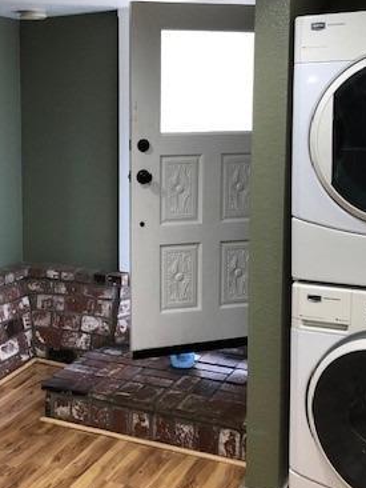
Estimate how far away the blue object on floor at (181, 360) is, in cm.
365.4
